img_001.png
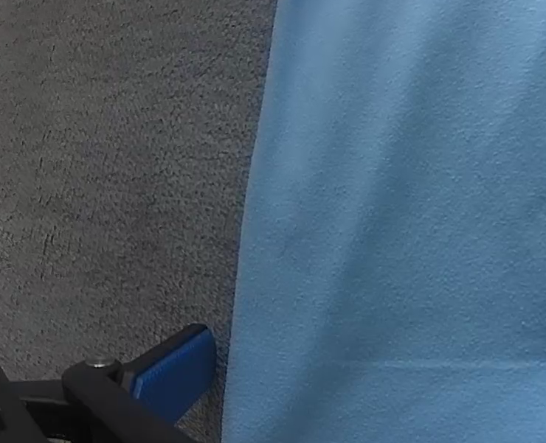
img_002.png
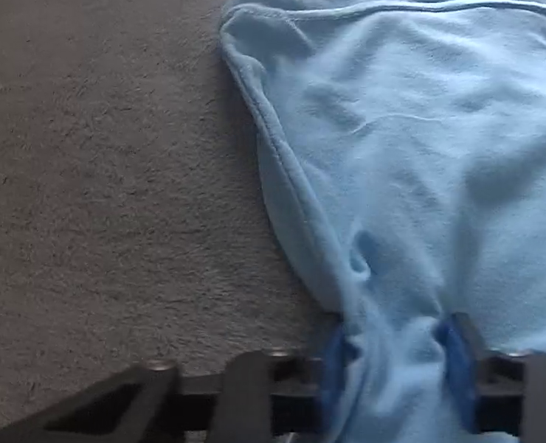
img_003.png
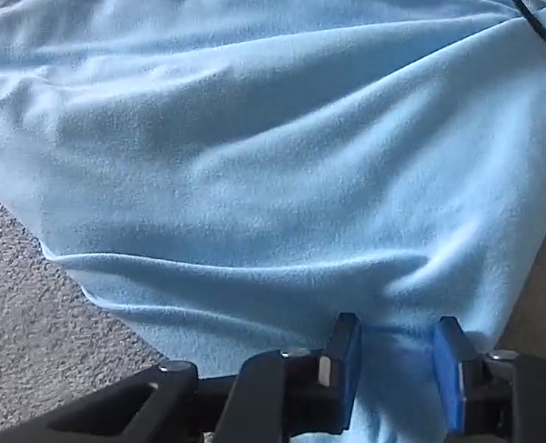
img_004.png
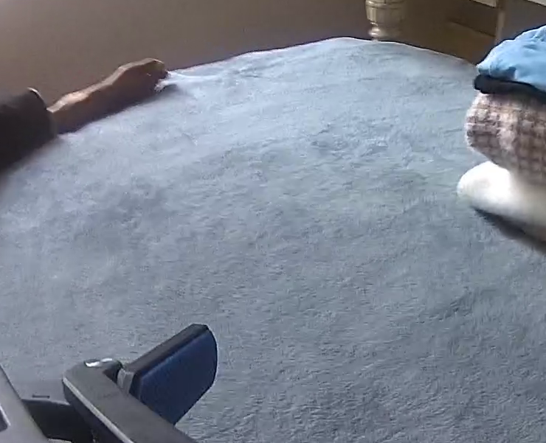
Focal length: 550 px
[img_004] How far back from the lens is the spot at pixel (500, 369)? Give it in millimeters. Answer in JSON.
{"estimate_mm": 396}
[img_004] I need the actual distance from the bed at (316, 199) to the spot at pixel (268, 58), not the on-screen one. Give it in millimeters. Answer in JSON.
{"estimate_mm": 510}
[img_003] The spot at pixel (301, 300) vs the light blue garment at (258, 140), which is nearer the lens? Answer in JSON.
{"estimate": "spot at pixel (301, 300)"}
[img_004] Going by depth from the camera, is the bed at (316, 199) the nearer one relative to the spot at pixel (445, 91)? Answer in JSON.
{"estimate": true}
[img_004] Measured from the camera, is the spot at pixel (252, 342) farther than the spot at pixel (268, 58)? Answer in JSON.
{"estimate": false}
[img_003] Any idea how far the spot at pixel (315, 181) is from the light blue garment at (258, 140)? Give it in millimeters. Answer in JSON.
{"estimate_mm": 26}
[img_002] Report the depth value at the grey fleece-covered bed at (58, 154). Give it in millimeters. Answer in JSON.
{"estimate_mm": 218}
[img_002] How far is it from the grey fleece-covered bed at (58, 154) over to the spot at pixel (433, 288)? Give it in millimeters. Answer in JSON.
{"estimate_mm": 158}
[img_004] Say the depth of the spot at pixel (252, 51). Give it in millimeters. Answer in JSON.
{"estimate_mm": 1751}
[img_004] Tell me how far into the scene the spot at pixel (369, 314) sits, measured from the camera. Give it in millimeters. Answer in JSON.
{"estimate_mm": 466}
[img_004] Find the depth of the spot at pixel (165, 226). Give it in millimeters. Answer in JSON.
{"estimate_mm": 600}
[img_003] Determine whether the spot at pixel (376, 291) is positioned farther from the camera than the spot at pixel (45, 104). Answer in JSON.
{"estimate": false}
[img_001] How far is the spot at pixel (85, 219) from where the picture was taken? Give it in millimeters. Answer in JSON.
{"estimate_mm": 188}
